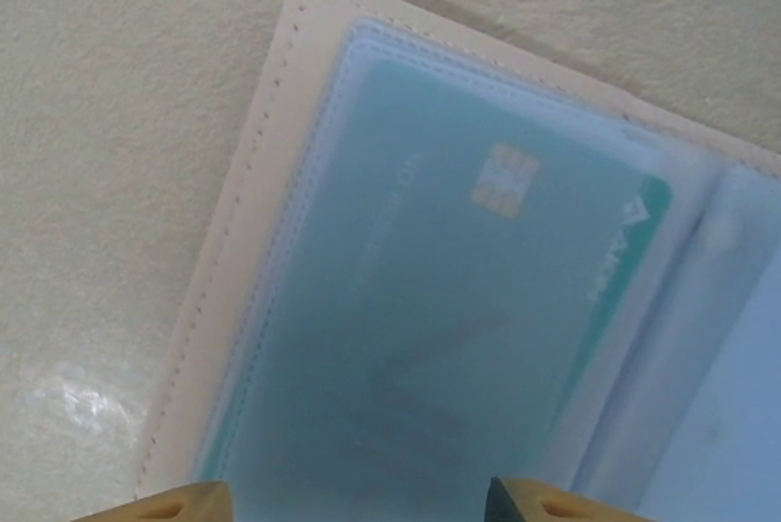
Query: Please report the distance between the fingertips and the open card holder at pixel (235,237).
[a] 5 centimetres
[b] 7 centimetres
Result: [a] 5 centimetres
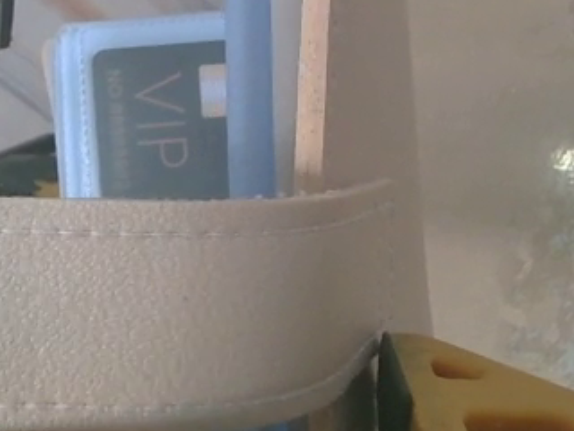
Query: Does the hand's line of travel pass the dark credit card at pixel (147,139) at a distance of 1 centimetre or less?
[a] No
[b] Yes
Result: [a] No
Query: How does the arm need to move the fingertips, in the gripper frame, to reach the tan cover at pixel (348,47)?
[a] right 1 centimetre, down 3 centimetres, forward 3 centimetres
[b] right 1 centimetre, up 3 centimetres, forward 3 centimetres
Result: [b] right 1 centimetre, up 3 centimetres, forward 3 centimetres
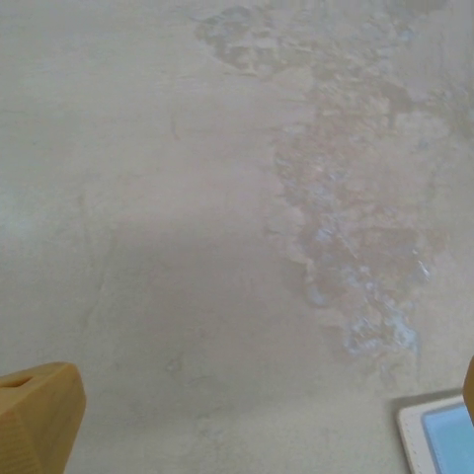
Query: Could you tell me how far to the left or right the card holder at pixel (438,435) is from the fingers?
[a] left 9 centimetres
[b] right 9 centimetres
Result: [b] right 9 centimetres
